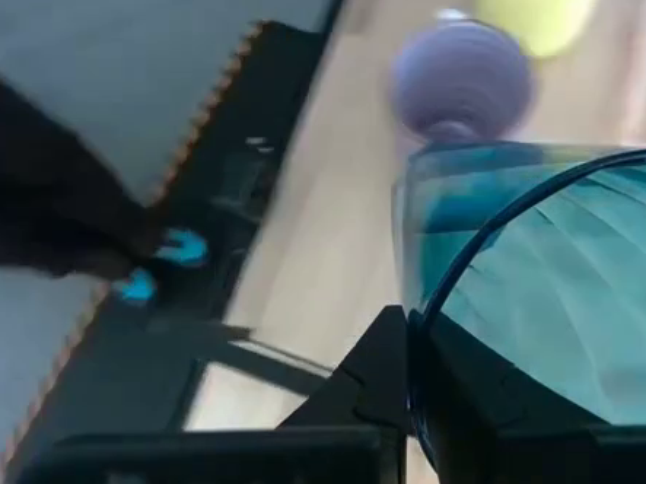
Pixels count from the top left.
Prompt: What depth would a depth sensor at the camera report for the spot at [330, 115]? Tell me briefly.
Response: Roughly 0.423 m from the viewpoint.

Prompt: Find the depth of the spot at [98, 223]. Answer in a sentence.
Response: The spot at [98, 223] sits about 1.034 m away.

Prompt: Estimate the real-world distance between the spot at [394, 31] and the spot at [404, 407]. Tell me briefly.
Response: Estimated: 0.436 m.

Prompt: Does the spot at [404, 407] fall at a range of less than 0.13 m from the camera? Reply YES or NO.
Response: YES

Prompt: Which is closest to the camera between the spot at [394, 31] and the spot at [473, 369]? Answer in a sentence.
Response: The spot at [473, 369] is closest.

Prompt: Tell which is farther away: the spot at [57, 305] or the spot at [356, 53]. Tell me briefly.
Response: Probably the spot at [57, 305].

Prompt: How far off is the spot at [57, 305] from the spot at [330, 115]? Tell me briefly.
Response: Looks like 1.300 m.

